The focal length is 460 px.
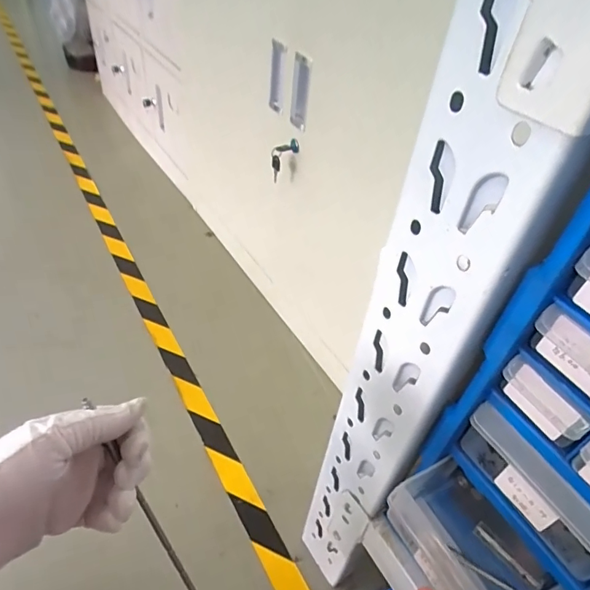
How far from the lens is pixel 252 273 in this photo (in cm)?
121.5

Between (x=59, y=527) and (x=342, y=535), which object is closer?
(x=59, y=527)

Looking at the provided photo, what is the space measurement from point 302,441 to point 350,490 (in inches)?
11.97

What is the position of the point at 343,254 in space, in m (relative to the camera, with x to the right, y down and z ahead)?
(0.139, -0.116, 1.314)

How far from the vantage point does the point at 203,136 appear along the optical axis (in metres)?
1.119

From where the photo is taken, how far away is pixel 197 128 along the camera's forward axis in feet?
3.622

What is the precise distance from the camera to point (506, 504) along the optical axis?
32.3 centimetres

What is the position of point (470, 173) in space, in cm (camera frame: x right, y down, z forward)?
(9.0, -6.3, 23.3)

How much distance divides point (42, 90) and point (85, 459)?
136.3 cm

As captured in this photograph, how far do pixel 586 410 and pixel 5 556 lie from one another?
31.9 cm

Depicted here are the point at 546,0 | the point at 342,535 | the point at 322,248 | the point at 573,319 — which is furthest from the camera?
the point at 322,248

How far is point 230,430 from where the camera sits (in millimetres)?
854

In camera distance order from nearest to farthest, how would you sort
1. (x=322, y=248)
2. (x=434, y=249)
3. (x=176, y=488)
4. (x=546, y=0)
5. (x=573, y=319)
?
(x=546, y=0), (x=573, y=319), (x=434, y=249), (x=176, y=488), (x=322, y=248)

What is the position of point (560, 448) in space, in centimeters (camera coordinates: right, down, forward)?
(15.7, 9.0, 26.8)

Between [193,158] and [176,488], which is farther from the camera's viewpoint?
[193,158]

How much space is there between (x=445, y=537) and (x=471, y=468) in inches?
3.03

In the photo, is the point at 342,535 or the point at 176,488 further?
the point at 176,488

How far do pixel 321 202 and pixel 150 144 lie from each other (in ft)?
1.539

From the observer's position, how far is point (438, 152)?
0.806 ft

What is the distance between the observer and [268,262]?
1.326 m

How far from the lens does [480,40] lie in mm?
205

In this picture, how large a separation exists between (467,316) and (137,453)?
0.691 ft

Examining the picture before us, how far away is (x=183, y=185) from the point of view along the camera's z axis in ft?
4.125
